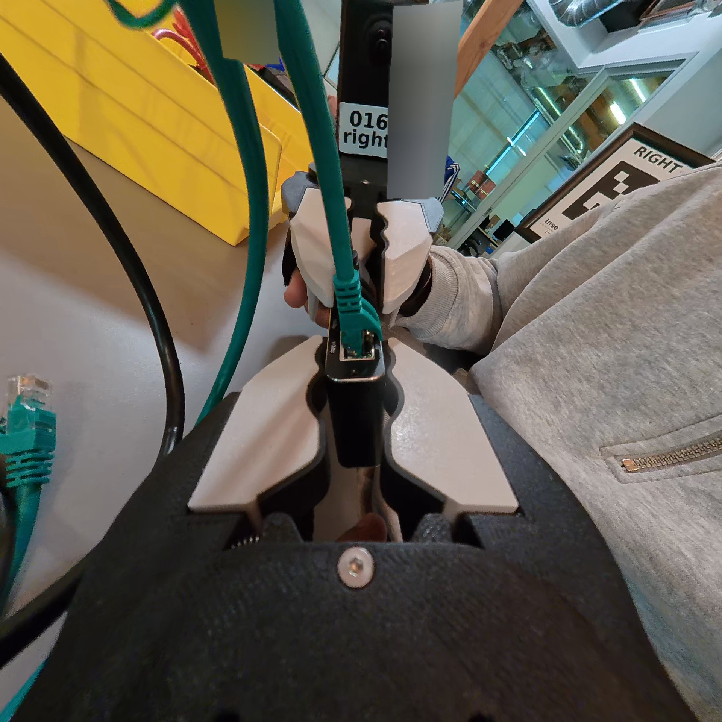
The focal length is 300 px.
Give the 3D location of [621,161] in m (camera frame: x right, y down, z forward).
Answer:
(0.580, -0.445, 0.674)

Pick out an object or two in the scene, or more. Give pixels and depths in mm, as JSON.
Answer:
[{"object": "small black rectangular switch", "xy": [357, 414], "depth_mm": 110}]

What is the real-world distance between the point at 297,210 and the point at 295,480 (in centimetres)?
13.2

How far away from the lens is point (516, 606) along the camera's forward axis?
0.149ft

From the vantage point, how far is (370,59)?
0.167m

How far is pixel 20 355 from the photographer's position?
13.1 cm

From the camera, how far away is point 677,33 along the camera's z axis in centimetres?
227.9

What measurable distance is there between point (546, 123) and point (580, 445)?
611.0cm

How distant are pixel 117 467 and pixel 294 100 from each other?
1414mm

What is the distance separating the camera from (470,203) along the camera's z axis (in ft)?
15.819

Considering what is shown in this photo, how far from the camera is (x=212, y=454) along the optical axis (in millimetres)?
74

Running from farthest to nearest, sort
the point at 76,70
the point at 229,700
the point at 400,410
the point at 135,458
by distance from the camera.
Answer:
the point at 76,70
the point at 135,458
the point at 400,410
the point at 229,700

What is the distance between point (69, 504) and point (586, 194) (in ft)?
3.154

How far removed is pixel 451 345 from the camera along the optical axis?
0.370m

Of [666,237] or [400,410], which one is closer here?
[400,410]

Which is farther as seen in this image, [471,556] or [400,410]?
[400,410]

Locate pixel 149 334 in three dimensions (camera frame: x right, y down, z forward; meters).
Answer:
(-0.122, -0.015, 0.175)

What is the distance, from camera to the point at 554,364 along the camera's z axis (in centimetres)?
25.2
